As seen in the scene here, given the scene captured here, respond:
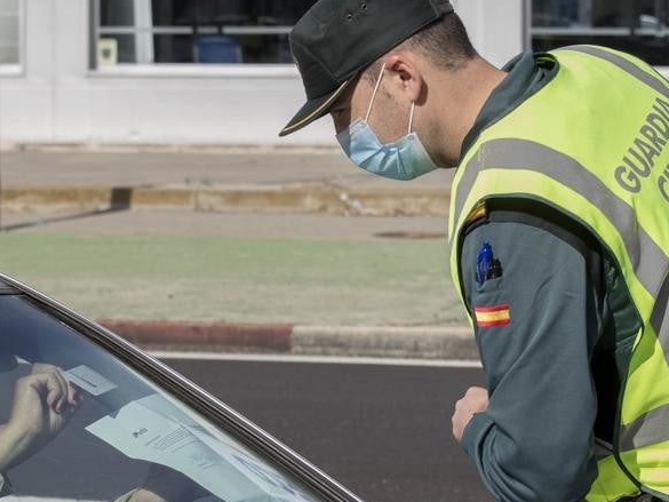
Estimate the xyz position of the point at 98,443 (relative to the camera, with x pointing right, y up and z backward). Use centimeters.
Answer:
(-37, -30, -594)

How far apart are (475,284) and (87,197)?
27343mm

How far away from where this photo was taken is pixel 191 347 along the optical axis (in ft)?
67.8

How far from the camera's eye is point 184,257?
85.0 feet

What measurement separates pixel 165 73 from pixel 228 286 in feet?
61.1

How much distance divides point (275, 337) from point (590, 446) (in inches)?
606

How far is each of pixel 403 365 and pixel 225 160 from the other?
1941cm

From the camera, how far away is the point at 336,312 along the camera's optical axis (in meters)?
21.6

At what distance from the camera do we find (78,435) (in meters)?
5.92

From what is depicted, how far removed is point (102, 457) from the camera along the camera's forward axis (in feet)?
19.4

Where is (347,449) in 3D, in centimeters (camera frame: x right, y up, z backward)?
(5, -80, -1524)

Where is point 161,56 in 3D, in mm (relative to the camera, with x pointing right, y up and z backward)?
(-1940, 2184, -42356)

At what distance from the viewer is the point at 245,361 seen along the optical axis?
19.8 m

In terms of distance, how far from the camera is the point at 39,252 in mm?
26285

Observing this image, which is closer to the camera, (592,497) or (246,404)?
(592,497)

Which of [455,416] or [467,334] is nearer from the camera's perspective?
[455,416]

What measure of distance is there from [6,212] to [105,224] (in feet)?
7.33

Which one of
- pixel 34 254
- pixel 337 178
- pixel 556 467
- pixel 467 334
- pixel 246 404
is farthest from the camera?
pixel 337 178

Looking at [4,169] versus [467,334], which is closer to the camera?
[467,334]

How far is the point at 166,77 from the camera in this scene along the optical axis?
41.9 meters

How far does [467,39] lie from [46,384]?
865 mm

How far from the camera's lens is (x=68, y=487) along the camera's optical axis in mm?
5938

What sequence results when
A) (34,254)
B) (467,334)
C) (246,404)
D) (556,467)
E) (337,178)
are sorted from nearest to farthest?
1. (556,467)
2. (246,404)
3. (467,334)
4. (34,254)
5. (337,178)
